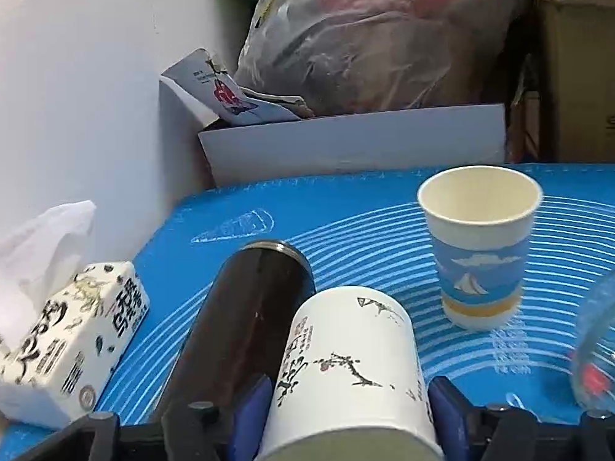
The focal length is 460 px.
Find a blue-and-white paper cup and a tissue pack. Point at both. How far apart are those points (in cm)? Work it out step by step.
Blue-and-white paper cup: at (480, 250), depth ≈ 24.0 cm
Tissue pack: at (68, 342), depth ≈ 25.6 cm
Offset in the image plane ≈ 26.0 cm
Depth offset = 25.6 - 24.0 = 1.6 cm
Straight-line distance = √(offset in the image plane² + depth offset²) = √(26.0² + 1.6²) = 26.0 cm
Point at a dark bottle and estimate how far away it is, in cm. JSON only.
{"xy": [240, 330], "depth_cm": 23.1}
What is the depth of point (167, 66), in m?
0.496
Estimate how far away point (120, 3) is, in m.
0.397
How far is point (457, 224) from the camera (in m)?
0.234
